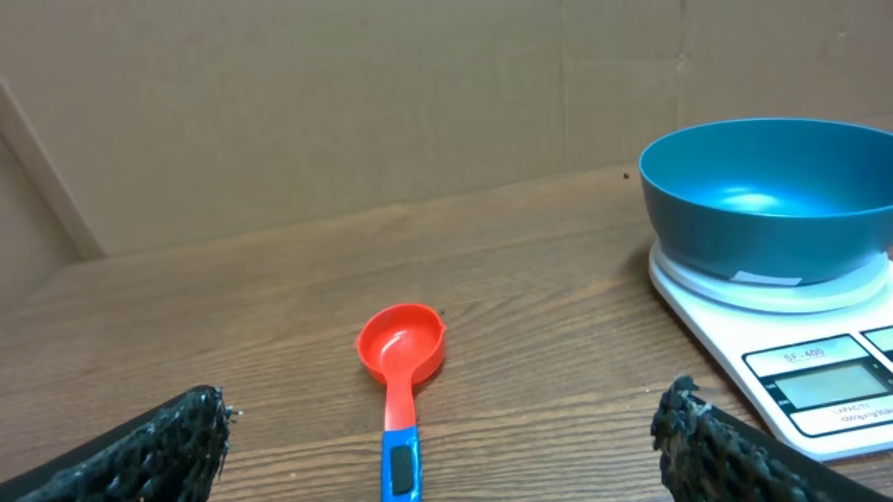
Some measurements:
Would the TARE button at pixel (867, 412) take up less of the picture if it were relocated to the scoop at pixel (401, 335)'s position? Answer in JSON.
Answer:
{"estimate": "yes"}
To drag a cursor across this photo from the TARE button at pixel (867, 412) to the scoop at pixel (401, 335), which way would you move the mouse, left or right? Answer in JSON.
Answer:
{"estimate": "left"}
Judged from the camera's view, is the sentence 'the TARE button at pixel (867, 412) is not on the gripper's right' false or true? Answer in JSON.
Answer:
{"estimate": "false"}
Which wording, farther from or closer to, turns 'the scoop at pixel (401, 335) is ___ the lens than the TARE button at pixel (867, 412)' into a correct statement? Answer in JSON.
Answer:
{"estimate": "farther from"}
